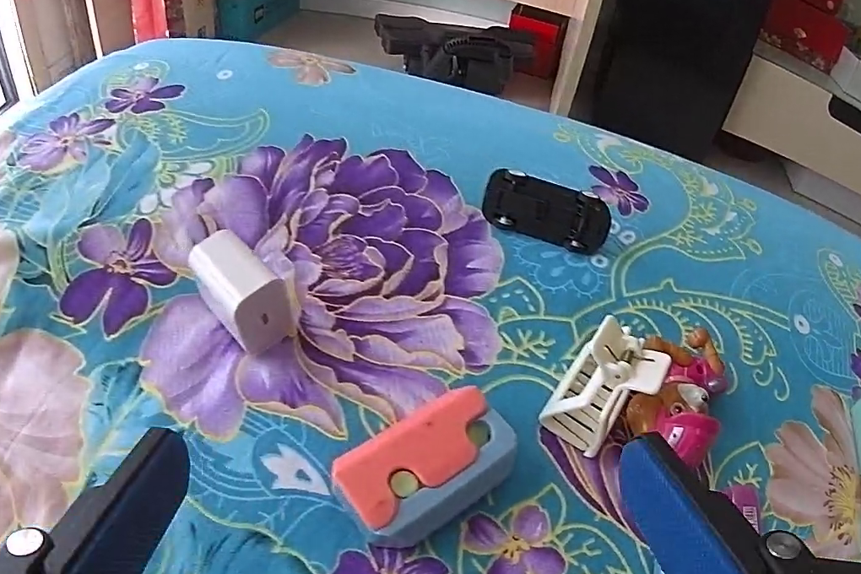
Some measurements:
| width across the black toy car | 3.5cm |
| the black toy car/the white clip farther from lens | the black toy car |
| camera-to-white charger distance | 20.5cm |
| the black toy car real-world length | 7.6cm |
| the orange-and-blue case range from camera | 18.1cm |
